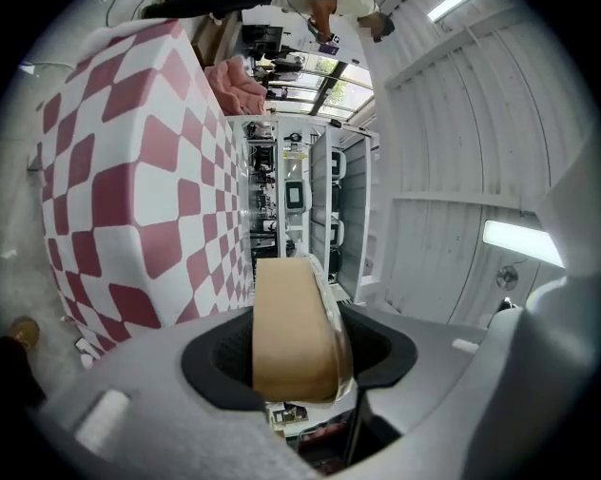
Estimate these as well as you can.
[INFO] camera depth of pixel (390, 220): 7 feet
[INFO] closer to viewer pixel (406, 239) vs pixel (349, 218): pixel (349, 218)
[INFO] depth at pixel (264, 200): 24 feet
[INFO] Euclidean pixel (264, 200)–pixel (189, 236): 24 feet
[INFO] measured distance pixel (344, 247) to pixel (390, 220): 4 feet
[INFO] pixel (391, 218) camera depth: 7 feet
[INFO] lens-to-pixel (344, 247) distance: 7 feet
